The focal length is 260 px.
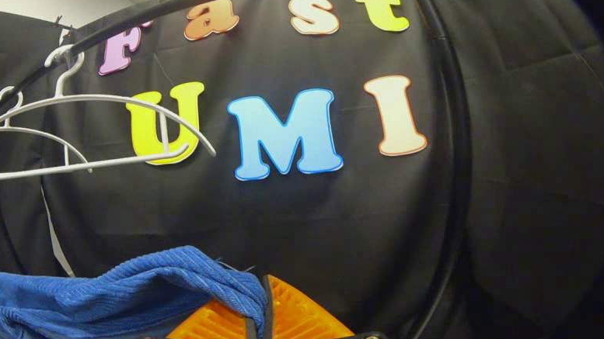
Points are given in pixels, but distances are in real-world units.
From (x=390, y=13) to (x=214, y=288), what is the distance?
1.130m

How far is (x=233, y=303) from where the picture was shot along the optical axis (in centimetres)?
10.1

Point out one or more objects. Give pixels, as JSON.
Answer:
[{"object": "garment", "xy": [102, 302]}]

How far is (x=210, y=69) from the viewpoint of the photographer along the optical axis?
2.584ft

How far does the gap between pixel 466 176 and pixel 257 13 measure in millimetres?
998

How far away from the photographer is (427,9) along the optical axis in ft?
2.485

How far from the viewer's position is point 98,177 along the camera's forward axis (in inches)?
27.94

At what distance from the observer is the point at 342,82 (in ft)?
2.669

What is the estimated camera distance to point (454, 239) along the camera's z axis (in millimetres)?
719

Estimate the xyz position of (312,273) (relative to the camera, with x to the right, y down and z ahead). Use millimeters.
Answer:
(51, 417, 813)

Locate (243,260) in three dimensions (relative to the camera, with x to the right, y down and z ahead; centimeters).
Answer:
(-19.5, 36.6, 80.7)

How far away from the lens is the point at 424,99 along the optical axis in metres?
0.802

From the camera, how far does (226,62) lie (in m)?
0.788

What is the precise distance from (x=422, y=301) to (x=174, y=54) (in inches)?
58.66

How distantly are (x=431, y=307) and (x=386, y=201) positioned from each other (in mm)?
538
